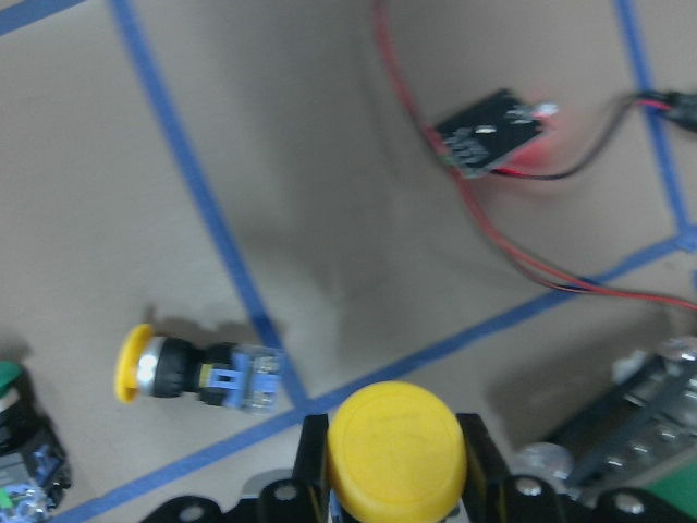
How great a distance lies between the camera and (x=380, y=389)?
0.148 metres

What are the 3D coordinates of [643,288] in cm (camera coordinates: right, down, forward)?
(17.1, 1.6, 29.6)

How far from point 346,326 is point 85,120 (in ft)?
0.560

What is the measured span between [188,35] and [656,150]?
260 mm

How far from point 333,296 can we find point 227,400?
0.077 m

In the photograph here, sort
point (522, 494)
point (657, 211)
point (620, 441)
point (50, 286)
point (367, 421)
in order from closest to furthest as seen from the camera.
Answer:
point (522, 494)
point (367, 421)
point (620, 441)
point (50, 286)
point (657, 211)

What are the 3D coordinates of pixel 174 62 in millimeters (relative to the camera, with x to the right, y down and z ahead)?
(-89, -98, 250)

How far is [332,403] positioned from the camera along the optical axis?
0.288m

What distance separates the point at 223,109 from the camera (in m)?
0.256

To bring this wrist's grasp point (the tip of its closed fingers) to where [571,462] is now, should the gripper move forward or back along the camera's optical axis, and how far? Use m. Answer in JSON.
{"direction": "forward", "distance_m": 0.079}

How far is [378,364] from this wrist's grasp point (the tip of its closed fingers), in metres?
0.127

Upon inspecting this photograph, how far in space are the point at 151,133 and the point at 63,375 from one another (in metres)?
0.138

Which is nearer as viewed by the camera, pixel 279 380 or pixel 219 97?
pixel 219 97

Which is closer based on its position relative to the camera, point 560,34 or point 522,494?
point 522,494

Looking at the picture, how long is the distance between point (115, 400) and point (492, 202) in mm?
234

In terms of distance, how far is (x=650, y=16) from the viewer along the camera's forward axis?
0.891 ft

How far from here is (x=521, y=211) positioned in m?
0.281

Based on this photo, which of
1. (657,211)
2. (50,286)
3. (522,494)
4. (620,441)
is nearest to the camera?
(522,494)

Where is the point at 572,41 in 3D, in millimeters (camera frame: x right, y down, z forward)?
(117, -117, 269)

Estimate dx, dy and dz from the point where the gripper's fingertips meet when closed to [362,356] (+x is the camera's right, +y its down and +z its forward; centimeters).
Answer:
(-0.7, -0.4, 12.5)

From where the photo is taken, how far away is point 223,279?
27.0cm

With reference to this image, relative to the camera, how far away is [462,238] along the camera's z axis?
280 mm

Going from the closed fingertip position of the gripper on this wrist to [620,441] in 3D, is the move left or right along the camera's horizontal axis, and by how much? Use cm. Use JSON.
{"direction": "right", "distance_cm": 11.4}

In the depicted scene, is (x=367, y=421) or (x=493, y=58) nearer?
(x=367, y=421)

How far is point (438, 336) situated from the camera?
0.288m

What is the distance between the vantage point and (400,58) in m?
0.260
